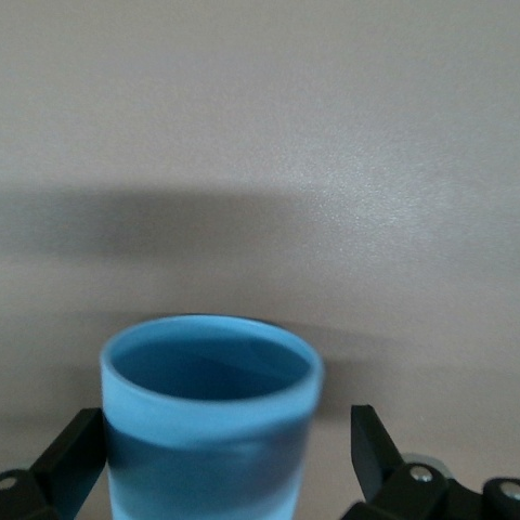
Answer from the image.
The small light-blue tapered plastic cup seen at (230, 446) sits 3.9 cm from the gripper's fingertips.
